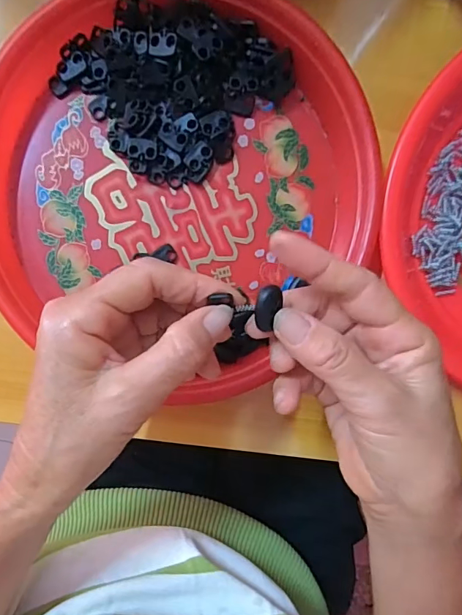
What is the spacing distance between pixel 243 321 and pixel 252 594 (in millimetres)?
202

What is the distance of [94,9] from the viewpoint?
0.28 m

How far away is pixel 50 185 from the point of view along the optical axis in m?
0.29

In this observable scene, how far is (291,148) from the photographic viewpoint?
0.998ft

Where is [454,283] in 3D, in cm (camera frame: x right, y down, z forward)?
(14.4, -1.3, 31.5)

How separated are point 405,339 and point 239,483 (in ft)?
0.80

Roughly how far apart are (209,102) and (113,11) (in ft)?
0.24

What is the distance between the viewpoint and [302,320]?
0.21 m

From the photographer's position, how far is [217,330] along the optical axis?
20.2cm

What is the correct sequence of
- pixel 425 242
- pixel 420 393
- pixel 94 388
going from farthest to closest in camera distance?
pixel 425 242 > pixel 420 393 > pixel 94 388

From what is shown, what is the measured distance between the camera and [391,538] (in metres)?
0.23

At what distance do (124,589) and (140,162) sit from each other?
277 millimetres

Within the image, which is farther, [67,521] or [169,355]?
[67,521]

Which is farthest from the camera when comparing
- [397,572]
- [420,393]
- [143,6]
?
[143,6]

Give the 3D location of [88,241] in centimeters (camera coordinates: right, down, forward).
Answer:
(-9.3, -4.1, 29.0)

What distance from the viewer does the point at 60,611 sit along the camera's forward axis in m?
0.26

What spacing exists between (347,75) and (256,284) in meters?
0.13

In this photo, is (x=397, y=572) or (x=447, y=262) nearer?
(x=397, y=572)

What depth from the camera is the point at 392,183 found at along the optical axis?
0.29 meters

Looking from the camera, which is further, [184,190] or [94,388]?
[184,190]

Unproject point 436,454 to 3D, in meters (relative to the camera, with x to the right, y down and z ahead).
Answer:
(0.089, 0.066, 0.199)

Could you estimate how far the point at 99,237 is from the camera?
29.1 centimetres

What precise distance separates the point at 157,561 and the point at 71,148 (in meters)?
0.28
